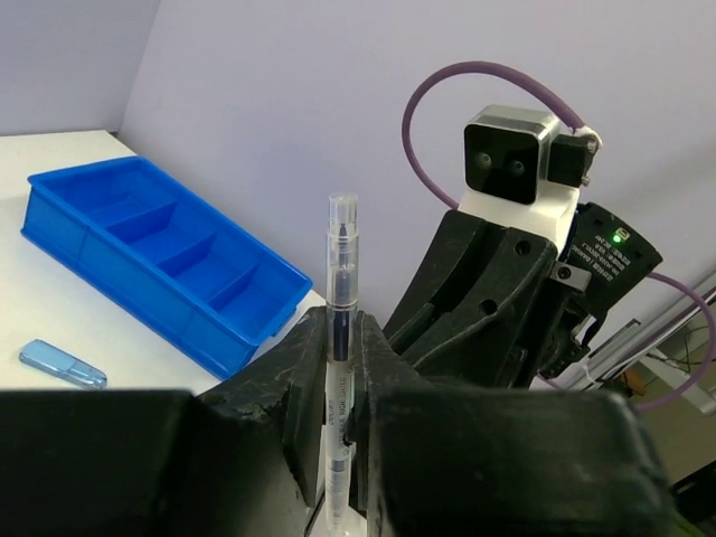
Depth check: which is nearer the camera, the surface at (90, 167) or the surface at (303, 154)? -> I'd say the surface at (90, 167).
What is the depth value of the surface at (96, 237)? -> About 521mm from the camera.
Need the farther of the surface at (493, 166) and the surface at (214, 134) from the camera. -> The surface at (214, 134) is the farther one.
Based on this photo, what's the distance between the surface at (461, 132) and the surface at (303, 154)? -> roughly 278mm
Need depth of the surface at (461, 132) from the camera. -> It's about 698mm away.
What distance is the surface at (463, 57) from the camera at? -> Depth: 660mm.
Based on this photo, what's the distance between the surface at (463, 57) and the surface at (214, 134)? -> Approximately 468mm.
